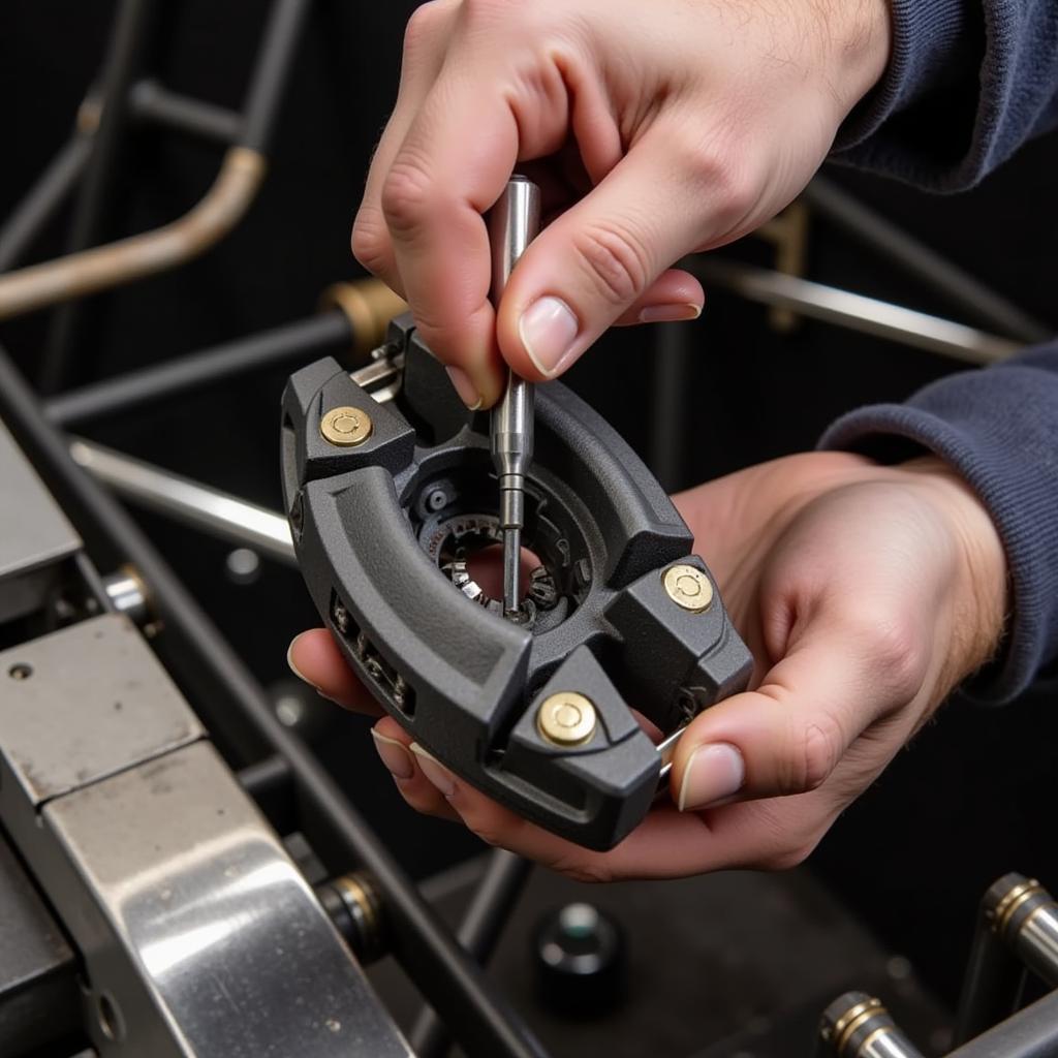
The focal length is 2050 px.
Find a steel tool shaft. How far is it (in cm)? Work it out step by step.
Position in the image: (518, 394)
Edge pixels: (511, 178), (511, 613)
Size in the image = 613 - 178 = 435 px
Real size ≈ 11.2 cm
Depth = focal length × real size / size in the image = 2050 × 11.2 / 435 = 52.8 cm
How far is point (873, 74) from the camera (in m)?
0.61
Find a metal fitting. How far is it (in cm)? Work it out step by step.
Position in the image: (355, 913)
Edge pixels: (339, 877), (377, 959)
Size in the image = √((377 - 339)² + (959 - 877)²) = 90 px
Real size ≈ 2.4 cm
Depth = focal length × real size / size in the image = 2050 × 2.4 / 90 = 54.7 cm
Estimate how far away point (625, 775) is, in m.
0.47
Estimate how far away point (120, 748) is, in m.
0.56
